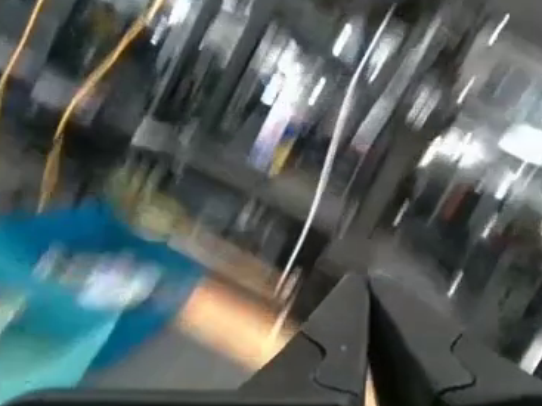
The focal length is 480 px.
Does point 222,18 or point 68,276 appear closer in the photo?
point 68,276

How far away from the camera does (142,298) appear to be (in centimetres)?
62.1

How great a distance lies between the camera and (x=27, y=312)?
46.6 cm

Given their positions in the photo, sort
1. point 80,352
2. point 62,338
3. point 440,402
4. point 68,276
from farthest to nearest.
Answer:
point 68,276, point 62,338, point 80,352, point 440,402

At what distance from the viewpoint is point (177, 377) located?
538 mm

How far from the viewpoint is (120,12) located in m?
3.22

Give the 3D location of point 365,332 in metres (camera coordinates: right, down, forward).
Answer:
(0.014, 0.020, 0.072)

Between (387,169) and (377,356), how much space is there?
68.9cm

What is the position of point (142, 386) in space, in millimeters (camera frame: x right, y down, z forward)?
(-129, 185, 494)

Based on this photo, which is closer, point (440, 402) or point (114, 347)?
point (440, 402)

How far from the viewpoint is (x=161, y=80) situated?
325.6cm

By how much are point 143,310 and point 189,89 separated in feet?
9.12

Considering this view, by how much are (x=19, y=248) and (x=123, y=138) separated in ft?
5.24

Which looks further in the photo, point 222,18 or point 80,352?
point 222,18

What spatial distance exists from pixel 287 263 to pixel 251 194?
188 mm

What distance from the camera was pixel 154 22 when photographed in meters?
3.20

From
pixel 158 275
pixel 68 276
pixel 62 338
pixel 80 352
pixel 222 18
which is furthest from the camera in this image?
pixel 222 18

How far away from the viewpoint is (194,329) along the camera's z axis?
65.3 centimetres

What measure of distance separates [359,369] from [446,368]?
0.01 metres

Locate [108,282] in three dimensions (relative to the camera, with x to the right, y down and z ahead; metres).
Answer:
(-0.202, 0.100, 0.616)

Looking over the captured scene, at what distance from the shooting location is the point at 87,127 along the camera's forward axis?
2.12 metres

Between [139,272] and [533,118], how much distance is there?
171.1 centimetres

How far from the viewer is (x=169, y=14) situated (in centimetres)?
317.9
